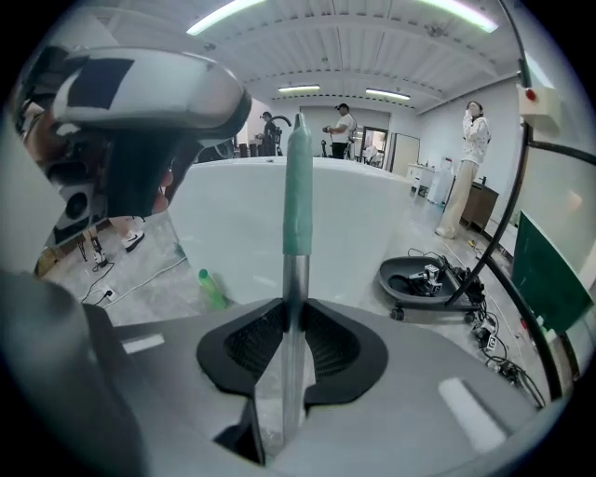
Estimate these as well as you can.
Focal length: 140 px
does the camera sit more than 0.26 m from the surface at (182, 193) Yep.
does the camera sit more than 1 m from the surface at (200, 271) Nope.
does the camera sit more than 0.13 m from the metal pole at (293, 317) Nope.
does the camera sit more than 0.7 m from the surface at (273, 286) Nope.
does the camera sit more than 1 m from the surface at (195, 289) Nope.
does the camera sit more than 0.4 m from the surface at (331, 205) Nope.
